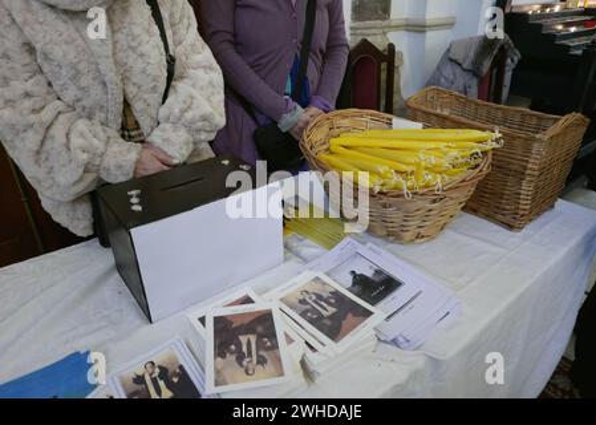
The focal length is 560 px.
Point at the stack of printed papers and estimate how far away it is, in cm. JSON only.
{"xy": [390, 291], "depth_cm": 101.3}
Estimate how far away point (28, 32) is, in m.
1.064
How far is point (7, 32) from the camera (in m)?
1.059
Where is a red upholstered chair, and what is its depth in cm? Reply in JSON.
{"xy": [369, 79], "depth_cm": 236.5}
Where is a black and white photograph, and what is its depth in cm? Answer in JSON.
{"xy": [327, 308], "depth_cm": 96.7}
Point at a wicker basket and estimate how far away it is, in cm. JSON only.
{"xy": [392, 202], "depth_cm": 103.1}
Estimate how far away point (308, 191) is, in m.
1.334
